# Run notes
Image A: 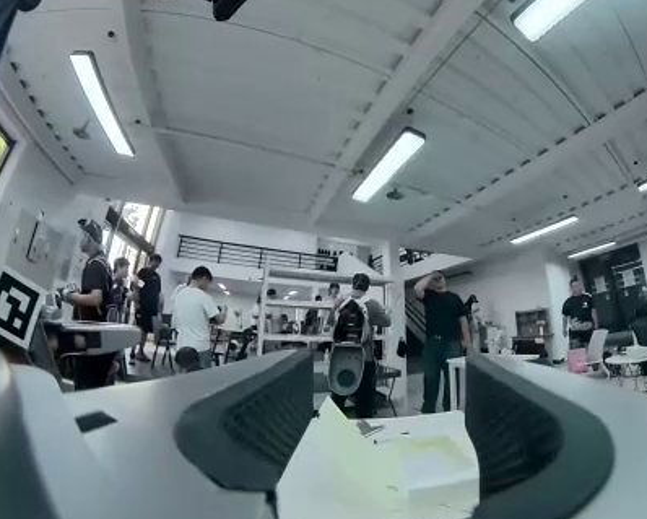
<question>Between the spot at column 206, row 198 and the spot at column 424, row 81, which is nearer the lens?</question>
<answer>spot at column 424, row 81</answer>
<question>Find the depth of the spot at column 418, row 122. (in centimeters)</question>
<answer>189</answer>
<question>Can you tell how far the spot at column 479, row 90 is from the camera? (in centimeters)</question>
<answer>141</answer>
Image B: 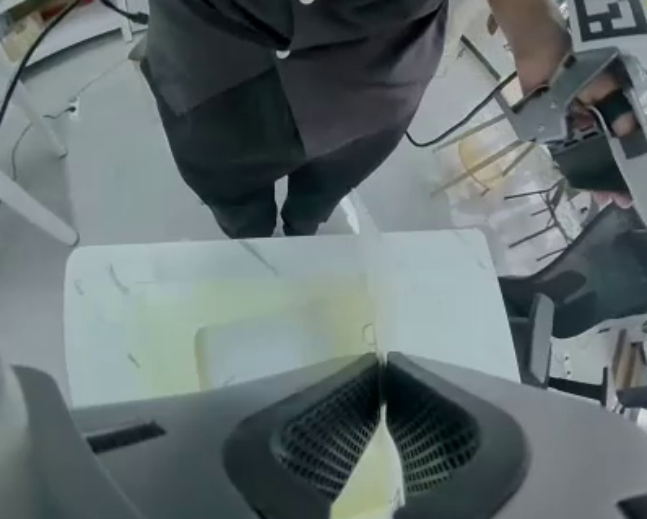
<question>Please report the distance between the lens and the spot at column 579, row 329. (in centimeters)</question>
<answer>66</answer>
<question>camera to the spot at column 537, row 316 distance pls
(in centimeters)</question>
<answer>50</answer>
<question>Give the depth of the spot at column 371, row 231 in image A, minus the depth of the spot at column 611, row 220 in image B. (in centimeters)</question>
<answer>378</answer>
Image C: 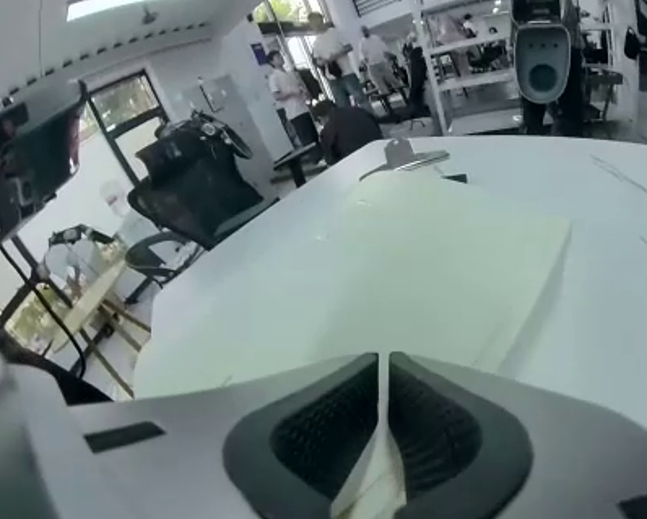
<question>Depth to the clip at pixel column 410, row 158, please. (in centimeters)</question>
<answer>42</answer>
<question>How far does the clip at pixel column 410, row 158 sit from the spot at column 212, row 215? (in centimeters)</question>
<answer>87</answer>
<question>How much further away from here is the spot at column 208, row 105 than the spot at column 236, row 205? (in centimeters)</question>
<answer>200</answer>
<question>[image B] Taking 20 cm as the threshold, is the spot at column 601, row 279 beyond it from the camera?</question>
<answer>Yep</answer>
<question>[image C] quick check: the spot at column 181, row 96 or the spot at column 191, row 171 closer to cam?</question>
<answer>spot at column 191, row 171</answer>
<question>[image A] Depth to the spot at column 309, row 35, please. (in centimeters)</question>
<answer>128</answer>
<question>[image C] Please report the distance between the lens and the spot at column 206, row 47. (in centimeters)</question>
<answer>327</answer>
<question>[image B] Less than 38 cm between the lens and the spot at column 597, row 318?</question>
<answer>Nope</answer>
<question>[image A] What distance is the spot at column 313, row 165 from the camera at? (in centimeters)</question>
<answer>274</answer>
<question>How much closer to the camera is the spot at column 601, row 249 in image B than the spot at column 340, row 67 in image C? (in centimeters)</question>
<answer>221</answer>
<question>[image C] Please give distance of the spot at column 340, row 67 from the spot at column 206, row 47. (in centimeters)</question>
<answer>251</answer>
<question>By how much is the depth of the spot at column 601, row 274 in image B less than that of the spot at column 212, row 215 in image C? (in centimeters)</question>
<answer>52</answer>
